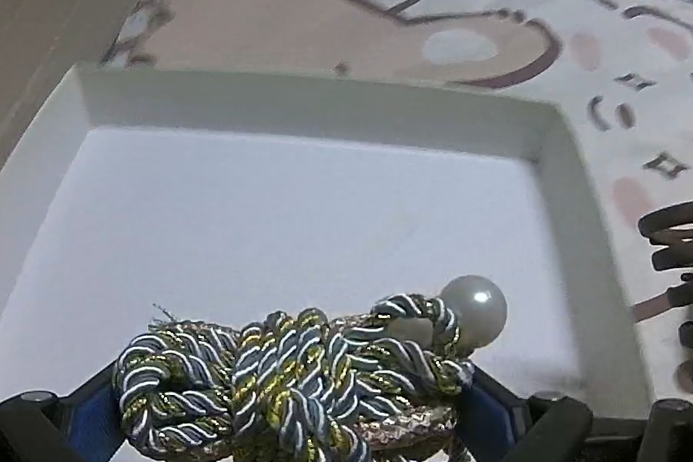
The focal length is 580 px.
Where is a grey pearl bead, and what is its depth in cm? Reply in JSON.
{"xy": [480, 307], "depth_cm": 13.3}
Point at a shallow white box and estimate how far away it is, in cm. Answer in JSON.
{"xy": [95, 99], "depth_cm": 35.9}
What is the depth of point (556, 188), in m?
0.32
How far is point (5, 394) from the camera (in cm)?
25.2
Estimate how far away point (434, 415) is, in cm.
11.9
